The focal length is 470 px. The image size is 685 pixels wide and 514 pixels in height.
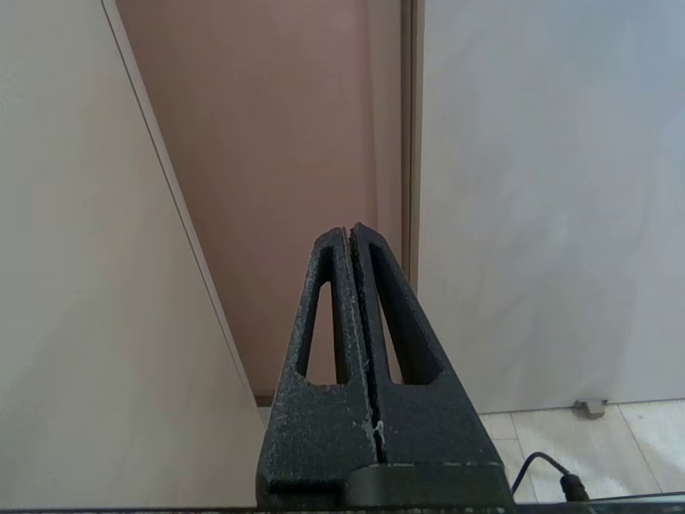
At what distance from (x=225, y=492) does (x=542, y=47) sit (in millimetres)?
655

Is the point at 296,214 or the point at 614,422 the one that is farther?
the point at 614,422

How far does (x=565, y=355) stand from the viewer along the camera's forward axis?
85.0 cm

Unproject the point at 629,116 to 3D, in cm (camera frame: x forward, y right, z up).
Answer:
(57.1, 33.6, 16.5)

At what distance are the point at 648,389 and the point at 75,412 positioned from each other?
94.8cm

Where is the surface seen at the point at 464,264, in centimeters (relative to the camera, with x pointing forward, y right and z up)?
(71.3, 18.1, -1.1)

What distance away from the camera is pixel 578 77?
541 mm

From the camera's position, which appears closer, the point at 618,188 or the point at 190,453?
the point at 190,453

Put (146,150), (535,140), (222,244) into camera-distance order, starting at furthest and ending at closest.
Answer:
(222,244)
(535,140)
(146,150)

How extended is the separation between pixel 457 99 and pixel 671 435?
0.694m

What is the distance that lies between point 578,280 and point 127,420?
0.648m

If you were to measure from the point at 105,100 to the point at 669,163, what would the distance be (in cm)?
65.6

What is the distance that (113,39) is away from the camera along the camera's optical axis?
1.431ft

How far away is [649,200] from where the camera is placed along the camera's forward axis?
2.114 feet

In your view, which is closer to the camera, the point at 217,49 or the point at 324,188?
the point at 217,49

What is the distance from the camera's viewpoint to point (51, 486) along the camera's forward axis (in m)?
0.297

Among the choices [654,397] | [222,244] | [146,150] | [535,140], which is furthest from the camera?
[654,397]

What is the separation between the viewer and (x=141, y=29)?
50.7 cm

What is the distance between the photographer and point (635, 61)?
52.9 centimetres

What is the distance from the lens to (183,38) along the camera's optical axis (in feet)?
1.687

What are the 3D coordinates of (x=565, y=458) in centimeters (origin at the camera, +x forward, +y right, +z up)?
(80.5, 37.5, -34.1)

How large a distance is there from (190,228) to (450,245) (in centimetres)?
36.8

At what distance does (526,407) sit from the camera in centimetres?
92.7
